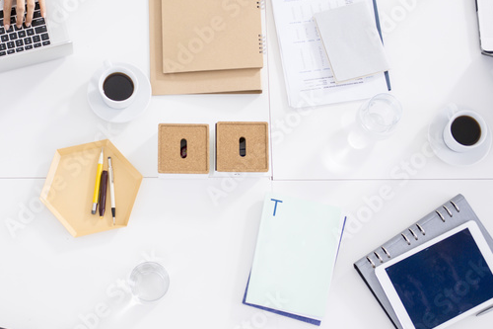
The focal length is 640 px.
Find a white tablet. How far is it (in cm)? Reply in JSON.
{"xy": [443, 282], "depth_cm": 128.8}
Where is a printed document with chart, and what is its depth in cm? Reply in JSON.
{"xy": [306, 35], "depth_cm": 140.9}
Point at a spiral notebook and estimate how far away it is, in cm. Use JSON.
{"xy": [420, 238], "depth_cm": 132.7}
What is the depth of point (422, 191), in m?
1.35
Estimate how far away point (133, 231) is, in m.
1.34
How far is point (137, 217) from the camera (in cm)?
134.0
